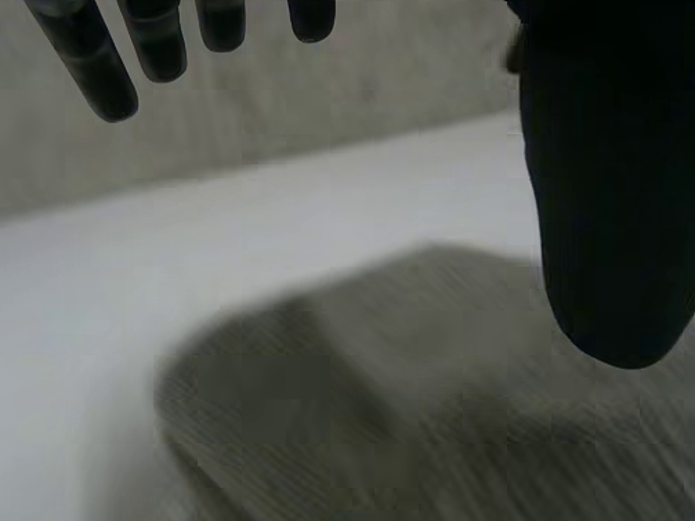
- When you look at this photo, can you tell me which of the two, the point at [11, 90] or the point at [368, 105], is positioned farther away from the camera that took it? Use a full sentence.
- In this photo, of the point at [11, 90] and the point at [368, 105], the more distant one is the point at [368, 105].
